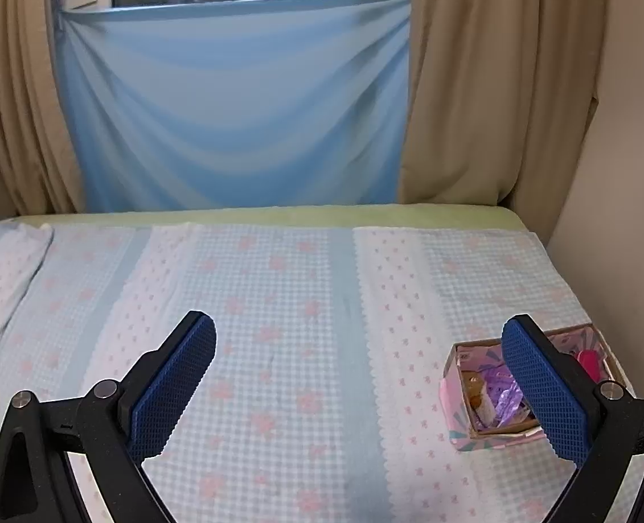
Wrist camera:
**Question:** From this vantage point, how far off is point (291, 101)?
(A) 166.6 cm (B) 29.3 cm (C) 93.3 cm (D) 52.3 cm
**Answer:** C

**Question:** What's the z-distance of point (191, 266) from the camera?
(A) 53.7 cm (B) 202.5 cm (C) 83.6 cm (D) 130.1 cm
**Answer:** C

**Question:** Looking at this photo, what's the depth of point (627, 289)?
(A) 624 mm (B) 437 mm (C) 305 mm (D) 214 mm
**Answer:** A

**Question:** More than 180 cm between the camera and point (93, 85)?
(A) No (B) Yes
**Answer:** A

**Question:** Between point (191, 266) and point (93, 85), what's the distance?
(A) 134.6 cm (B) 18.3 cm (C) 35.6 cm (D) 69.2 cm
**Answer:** D

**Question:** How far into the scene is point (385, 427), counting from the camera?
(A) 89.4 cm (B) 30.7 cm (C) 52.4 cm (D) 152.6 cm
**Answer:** C

